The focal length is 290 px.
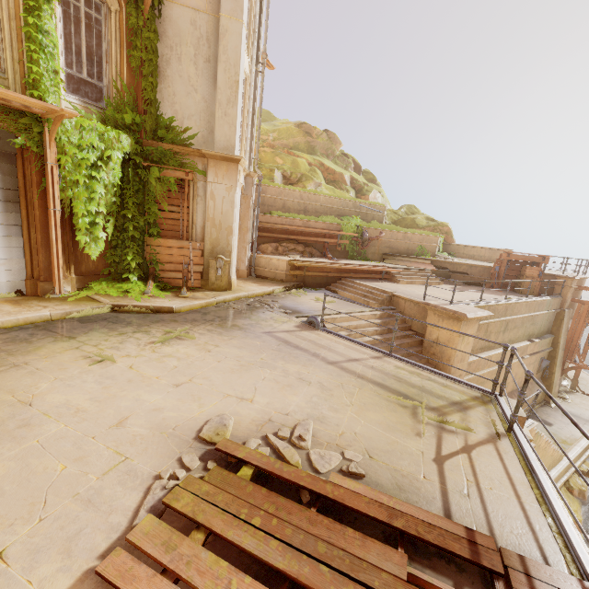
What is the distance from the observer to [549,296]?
1491 cm

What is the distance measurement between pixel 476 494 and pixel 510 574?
3.02 ft

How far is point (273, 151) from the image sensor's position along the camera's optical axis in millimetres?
24906

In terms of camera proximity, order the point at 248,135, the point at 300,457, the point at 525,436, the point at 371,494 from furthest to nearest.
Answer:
1. the point at 248,135
2. the point at 525,436
3. the point at 300,457
4. the point at 371,494

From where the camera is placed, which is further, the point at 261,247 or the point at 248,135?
the point at 261,247

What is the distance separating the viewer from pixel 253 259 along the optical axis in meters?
13.5

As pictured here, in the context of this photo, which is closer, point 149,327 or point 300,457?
point 300,457

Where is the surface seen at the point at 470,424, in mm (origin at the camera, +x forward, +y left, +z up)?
(4516, -2702, -1997)

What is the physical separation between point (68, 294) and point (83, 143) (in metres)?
3.97

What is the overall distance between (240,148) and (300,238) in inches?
212

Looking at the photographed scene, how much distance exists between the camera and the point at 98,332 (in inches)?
248

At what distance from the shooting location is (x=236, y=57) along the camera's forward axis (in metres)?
9.17

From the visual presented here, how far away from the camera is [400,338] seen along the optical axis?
34.4 feet

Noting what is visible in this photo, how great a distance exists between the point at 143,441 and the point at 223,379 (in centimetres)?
166

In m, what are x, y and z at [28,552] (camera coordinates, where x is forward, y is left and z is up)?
(2.25, 2.03, -1.97)

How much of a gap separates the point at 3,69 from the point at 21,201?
2812 mm

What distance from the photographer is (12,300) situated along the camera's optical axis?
716 centimetres

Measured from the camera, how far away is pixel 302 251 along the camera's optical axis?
615 inches

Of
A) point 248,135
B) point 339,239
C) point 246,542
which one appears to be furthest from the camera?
point 339,239

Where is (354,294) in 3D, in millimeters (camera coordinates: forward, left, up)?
(12516, -2562, -20)

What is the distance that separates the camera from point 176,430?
3703 millimetres

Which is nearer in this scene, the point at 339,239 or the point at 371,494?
the point at 371,494

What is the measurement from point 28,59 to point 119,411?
8.24m
